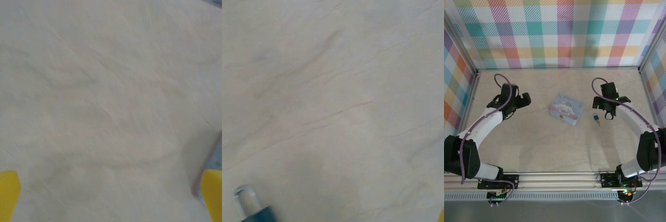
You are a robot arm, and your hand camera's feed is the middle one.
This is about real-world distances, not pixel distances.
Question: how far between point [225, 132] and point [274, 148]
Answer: About 4.3 centimeters.

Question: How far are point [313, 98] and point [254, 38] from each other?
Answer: About 7.6 centimeters.

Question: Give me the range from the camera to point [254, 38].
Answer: About 22.5 centimeters.

